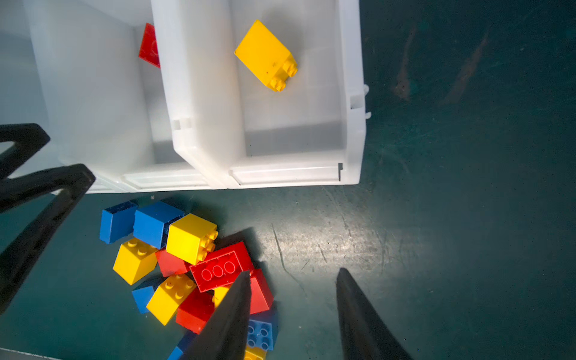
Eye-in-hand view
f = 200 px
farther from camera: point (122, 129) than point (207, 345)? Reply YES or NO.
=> YES.
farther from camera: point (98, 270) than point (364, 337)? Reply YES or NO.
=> YES.
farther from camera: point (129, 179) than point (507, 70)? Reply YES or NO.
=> YES.
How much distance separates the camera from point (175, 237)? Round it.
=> 22 centimetres.
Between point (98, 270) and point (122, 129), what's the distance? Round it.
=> 22 centimetres.
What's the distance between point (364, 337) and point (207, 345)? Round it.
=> 5 centimetres.
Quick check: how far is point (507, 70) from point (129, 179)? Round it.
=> 35 centimetres.
